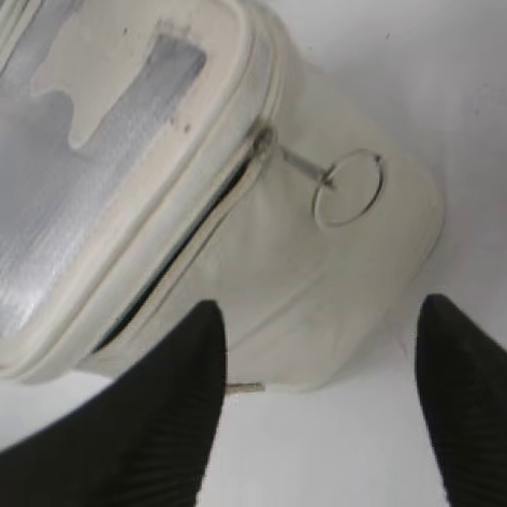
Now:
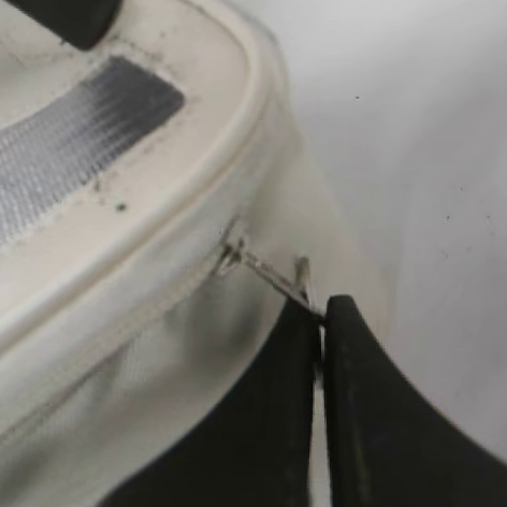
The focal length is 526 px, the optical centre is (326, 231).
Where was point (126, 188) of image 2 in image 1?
[187, 117]
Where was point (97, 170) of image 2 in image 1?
[169, 115]
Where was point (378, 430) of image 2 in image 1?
on the gripper
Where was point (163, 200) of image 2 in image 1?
[207, 116]
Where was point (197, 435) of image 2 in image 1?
on the gripper
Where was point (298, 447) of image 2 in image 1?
on the gripper
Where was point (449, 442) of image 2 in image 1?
on the gripper
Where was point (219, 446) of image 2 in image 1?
on the gripper
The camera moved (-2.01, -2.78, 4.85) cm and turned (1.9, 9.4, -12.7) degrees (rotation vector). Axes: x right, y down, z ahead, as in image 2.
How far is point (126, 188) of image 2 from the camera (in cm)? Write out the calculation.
In image 1: (187, 117)
Lens distortion: small
Without the rotation = (187, 117) rotated by (-1.9, -9.4, 12.7) degrees = (121, 90)
Disparity in y = 90 - 188 = -98 px
Pixels from centre = 90 - 231 = -141 px
Depth = (focal length · move down - pixels from centre · move ahead) / disparity = (526 · (-2.78) - (-141) · 4.85) / (-98) = (-1462.28 - (-683.85)) / (-98) = -778.43 / (-98) = 7.9 cm
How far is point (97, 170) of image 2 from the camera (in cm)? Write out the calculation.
In image 1: (169, 115)
Lens distortion: small
Without the rotation = (169, 115) rotated by (-1.9, -9.4, 12.7) degrees = (102, 83)
Disparity in y = 83 - 170 = -87 px
Pixels from centre = 83 - 231 = -148 px
Depth = (focal length · move down - pixels from centre · move ahead) / disparity = (526 · (-2.78) - (-148) · 4.85) / (-87) = (-1462.28 - (-717.8)) / (-87) = -744.48 / (-87) = 8.6 cm
